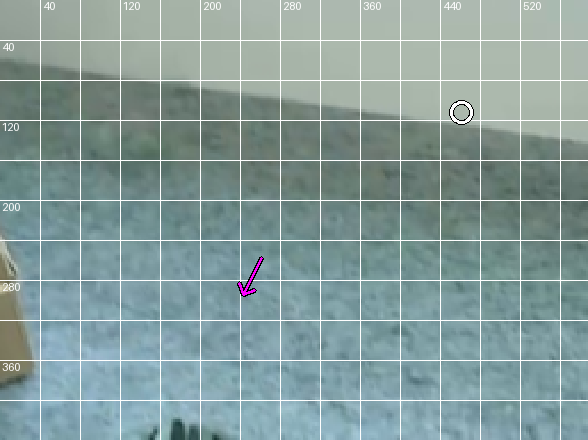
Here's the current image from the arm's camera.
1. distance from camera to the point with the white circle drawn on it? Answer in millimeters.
440 millimeters
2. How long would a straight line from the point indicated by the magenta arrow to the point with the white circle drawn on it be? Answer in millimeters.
192 millimeters
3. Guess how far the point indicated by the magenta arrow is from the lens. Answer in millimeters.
314 millimeters
